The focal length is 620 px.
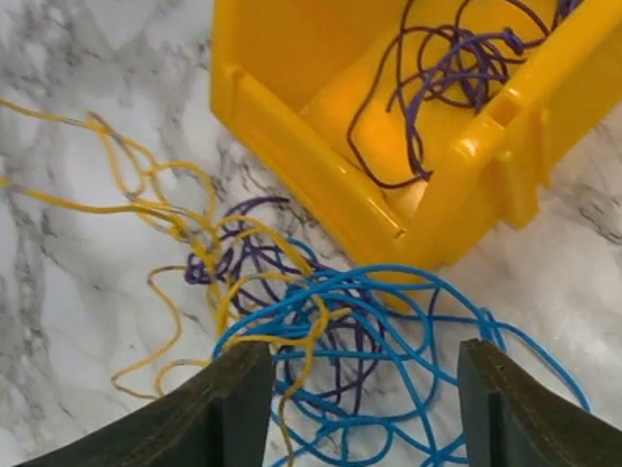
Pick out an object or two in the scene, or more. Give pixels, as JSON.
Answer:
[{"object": "cables", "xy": [330, 305]}]

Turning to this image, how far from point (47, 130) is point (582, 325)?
273 mm

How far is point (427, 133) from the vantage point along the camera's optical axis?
24.4 cm

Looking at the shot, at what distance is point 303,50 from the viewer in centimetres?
25.1

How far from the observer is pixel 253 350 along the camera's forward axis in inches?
5.26

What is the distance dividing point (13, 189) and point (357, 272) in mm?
211

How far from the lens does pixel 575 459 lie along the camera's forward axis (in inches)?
2.77

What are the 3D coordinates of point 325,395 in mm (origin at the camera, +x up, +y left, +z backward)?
(-60, -6, -225)

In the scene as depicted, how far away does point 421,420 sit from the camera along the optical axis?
210 mm

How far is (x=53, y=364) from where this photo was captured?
10.98 inches

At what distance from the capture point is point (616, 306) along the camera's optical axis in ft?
0.650

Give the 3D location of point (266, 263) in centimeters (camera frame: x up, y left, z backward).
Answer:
(-1.2, 1.7, -25.1)

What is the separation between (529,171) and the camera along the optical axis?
7.03 inches

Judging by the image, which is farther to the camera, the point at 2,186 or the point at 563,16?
the point at 2,186

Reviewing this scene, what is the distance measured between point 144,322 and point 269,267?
62 millimetres

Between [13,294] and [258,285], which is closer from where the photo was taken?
[258,285]

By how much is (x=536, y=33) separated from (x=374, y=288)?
0.428 ft

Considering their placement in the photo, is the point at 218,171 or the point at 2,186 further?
the point at 2,186
